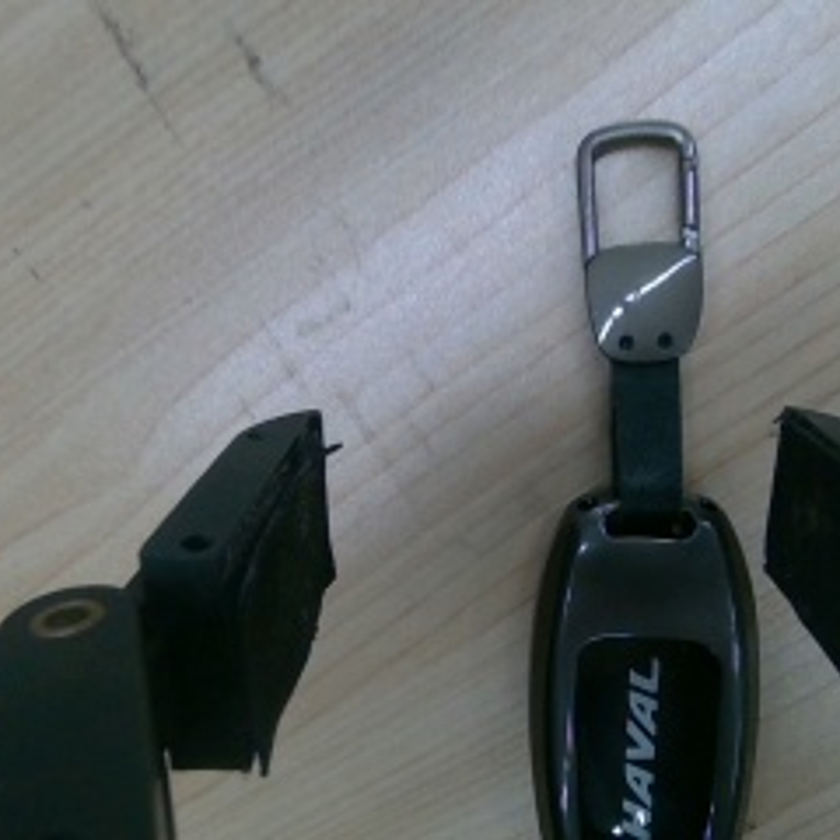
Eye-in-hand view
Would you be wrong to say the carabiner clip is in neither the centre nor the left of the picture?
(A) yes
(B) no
B

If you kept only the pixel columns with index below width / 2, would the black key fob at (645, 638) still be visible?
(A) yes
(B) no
B

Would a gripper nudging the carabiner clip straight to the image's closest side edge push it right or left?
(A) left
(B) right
B

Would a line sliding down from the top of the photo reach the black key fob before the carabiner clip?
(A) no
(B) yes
A

